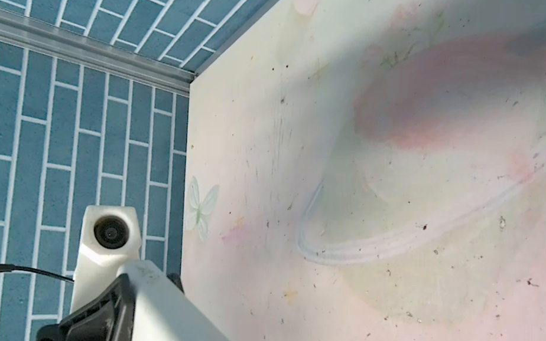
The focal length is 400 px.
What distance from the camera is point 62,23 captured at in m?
0.634

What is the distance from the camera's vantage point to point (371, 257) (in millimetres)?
334

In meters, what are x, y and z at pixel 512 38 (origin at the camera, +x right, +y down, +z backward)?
(0.153, -0.078, -0.280)

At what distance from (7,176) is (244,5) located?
0.420 meters

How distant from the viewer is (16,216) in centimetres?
57.0

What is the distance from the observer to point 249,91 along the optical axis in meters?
0.548

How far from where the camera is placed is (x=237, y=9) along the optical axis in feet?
1.991

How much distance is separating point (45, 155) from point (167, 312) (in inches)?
22.99

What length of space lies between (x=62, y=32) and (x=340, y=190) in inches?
20.68

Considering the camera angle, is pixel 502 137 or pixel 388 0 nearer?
pixel 502 137

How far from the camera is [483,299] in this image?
25.7 cm

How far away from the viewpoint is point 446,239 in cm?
28.5

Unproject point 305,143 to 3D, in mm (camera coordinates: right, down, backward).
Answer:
(34, -23, -432)

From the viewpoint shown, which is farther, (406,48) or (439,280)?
(406,48)

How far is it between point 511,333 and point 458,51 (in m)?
0.184

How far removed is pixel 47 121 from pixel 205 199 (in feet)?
0.911

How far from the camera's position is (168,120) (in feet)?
2.473

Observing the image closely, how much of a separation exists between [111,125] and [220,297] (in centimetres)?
34.9

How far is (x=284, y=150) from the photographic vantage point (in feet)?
1.510

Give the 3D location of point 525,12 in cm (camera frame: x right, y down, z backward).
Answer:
(15.8, -9.1, -27.6)

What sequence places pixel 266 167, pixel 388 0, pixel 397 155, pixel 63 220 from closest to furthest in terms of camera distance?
pixel 397 155, pixel 388 0, pixel 266 167, pixel 63 220

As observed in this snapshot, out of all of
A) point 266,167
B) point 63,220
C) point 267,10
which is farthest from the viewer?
point 63,220

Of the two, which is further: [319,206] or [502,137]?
[319,206]
